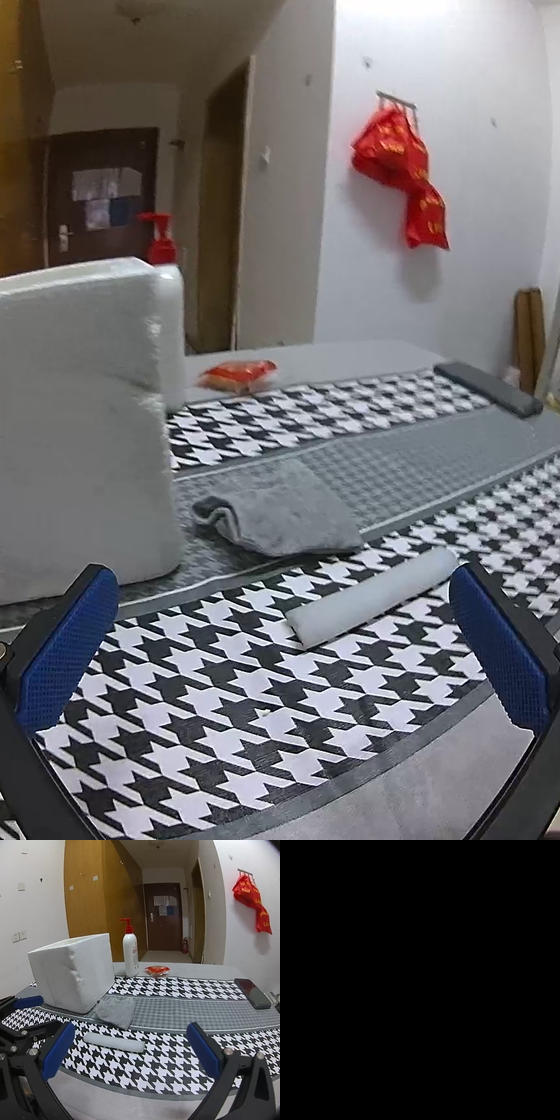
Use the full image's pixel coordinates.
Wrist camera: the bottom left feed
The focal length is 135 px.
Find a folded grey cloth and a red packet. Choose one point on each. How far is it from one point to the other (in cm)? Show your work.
Folded grey cloth: at (116, 1011), depth ~ 27.0 cm
Red packet: at (156, 970), depth ~ 44.2 cm
Gap across the image ~ 15.5 cm
Depth gap = 44.2 - 27.0 = 17.2 cm
Straight-line distance = sqrt(gap across the image**2 + depth gap**2) = sqrt(15.5**2 + 17.2**2) = 23.2 cm
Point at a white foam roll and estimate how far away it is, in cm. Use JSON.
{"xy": [114, 1042], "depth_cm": 20.8}
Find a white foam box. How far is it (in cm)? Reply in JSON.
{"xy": [73, 973], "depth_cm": 24.9}
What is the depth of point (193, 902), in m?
2.162
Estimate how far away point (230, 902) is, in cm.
82.2
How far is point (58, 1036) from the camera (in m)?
0.082
